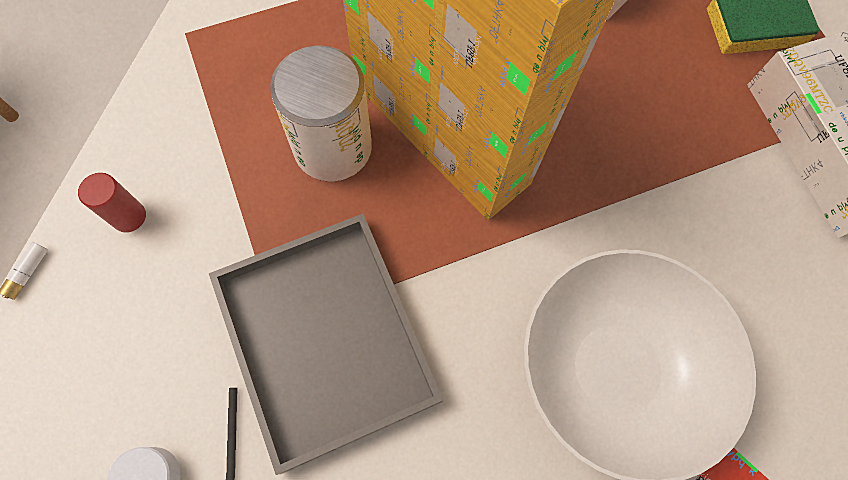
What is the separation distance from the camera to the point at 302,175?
57.6cm

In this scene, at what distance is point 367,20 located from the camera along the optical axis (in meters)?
0.483

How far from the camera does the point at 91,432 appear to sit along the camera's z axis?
50.0 cm

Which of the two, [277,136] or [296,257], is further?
[277,136]

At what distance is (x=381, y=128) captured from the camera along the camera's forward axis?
0.594m

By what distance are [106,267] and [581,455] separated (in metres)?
0.429

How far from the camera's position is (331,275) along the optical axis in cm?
54.2

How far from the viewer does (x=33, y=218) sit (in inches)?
50.98

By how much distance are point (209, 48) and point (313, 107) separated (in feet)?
0.704

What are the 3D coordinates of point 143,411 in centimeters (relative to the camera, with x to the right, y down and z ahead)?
(-23.0, 14.1, 50.7)

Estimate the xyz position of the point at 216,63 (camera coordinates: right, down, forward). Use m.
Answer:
(-0.207, -0.176, 0.614)

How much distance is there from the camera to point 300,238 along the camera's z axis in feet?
1.752

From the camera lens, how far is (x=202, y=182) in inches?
22.62

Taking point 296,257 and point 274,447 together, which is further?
point 296,257

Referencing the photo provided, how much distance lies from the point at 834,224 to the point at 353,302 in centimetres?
44.5

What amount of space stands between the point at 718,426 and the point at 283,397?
34.5 centimetres

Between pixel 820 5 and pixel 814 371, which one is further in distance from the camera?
pixel 820 5
